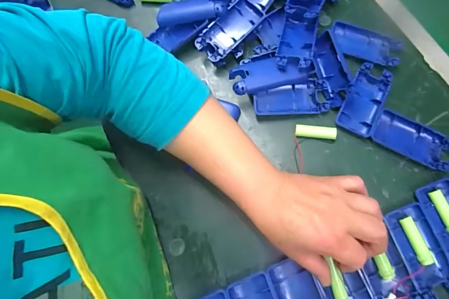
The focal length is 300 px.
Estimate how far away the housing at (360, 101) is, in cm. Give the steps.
Endpoints: (384, 69), (358, 136)
Actual size ≈ 9.1 cm
Size in pixels = sqrt((384 - 358)^2 + (136 - 69)^2) = 72 px
Depth = focal length * actual size / size in pixels = 300 * 9.1 / 72 = 37.9 cm
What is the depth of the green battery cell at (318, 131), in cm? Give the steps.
Endpoints: (295, 130), (337, 134)
Actual size ≈ 5.2 cm
Size in pixels = sqrt((337 - 295)^2 + (134 - 130)^2) = 42 px
Depth = focal length * actual size / size in pixels = 300 * 5.2 / 42 = 37.1 cm
